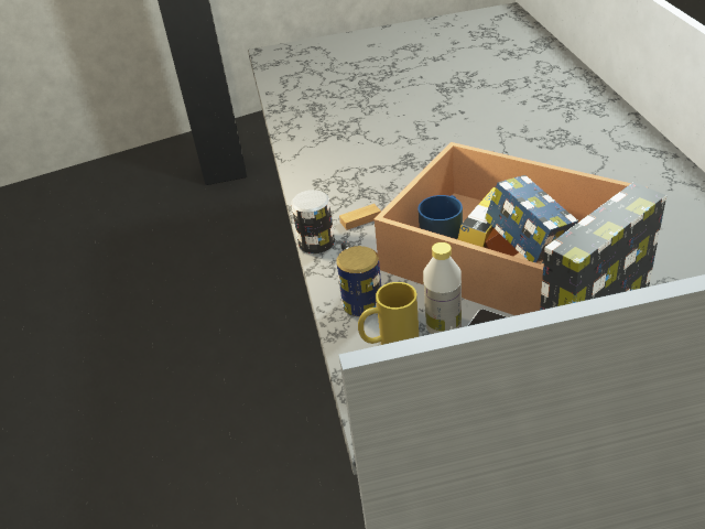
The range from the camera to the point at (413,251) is 5 ft.
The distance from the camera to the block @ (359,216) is 5 ft.
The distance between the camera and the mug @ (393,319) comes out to 4 ft.
